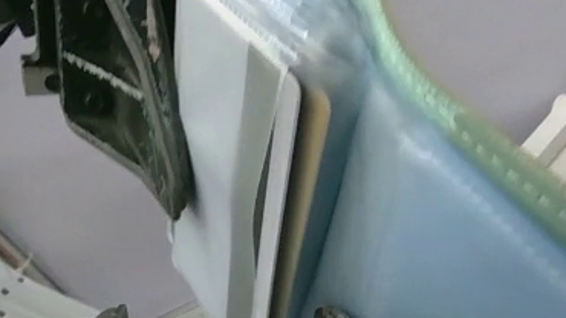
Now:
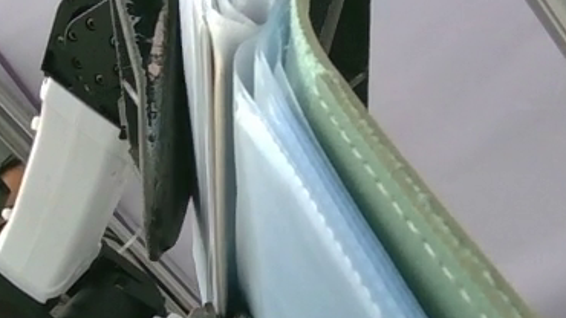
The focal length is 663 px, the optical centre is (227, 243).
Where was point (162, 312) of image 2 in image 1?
out of view
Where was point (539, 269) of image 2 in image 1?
hidden
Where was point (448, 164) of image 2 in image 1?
hidden
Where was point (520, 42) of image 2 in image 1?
out of view
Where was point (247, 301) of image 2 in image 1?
moved
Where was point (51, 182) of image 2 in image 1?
out of view
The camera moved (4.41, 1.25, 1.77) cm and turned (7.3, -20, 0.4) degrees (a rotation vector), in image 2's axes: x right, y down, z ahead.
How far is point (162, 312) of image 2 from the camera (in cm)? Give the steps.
Match in image 1: out of view, so can't triangulate
Depth by eye ≈ 49.5 cm
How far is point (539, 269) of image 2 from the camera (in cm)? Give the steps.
Match in image 1: hidden, so can't triangulate
Depth by eye ≈ 68.8 cm
